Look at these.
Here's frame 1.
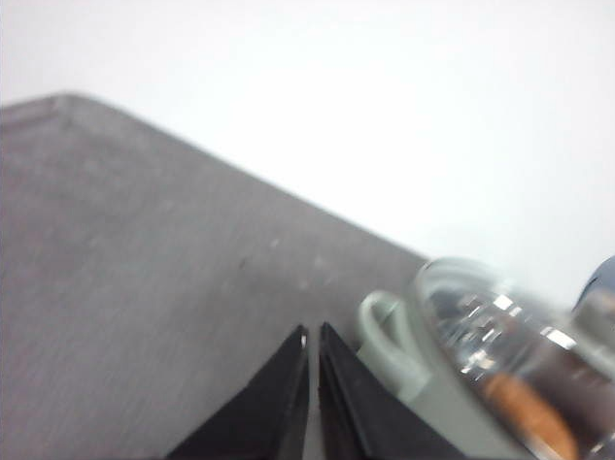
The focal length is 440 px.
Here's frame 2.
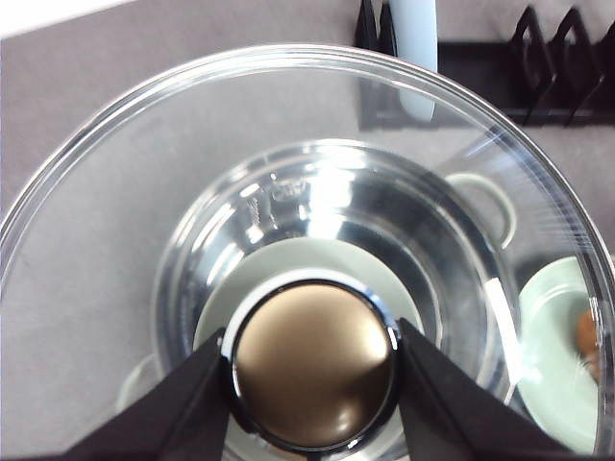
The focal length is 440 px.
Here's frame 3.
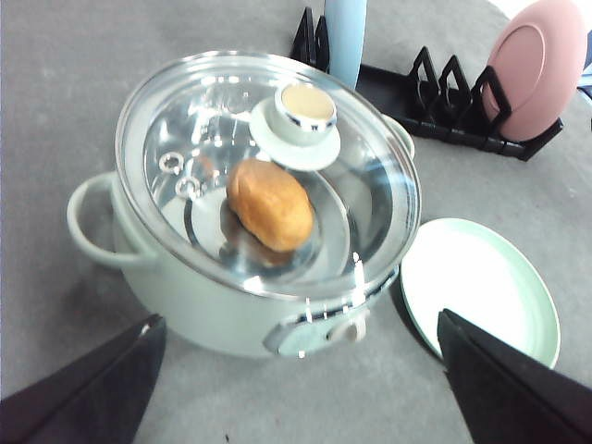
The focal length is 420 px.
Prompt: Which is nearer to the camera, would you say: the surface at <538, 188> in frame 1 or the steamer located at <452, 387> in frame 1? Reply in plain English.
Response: Looks like the steamer located at <452, 387> in frame 1.

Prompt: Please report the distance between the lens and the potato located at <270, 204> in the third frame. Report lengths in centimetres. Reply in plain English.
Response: The potato located at <270, 204> in the third frame sits about 35.9 centimetres away.

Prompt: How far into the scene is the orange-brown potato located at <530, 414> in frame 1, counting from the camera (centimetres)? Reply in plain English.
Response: Somewhere near 31.3 centimetres.

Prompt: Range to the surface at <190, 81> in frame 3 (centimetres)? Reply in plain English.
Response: Somewhere near 35.7 centimetres.

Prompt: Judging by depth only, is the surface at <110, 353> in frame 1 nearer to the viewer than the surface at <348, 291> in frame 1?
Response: yes

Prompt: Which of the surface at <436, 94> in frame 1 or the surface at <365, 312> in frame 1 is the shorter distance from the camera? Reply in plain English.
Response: The nearer one is the surface at <365, 312> in frame 1.

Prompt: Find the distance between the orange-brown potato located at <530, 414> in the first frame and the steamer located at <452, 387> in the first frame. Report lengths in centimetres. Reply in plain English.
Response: Roughly 11.3 centimetres.

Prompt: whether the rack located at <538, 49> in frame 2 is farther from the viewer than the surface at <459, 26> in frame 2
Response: no

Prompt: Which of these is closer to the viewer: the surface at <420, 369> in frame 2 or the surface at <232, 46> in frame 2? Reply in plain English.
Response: The surface at <420, 369> in frame 2 is closer.

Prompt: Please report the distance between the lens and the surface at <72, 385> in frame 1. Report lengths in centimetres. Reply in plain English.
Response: It's roughly 29.0 centimetres from the lens.

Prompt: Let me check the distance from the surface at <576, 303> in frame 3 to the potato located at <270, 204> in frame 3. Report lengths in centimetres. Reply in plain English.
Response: roughly 45.4 centimetres

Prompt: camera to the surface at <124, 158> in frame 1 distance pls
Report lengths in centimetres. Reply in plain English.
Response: Roughly 59.6 centimetres from the viewpoint.

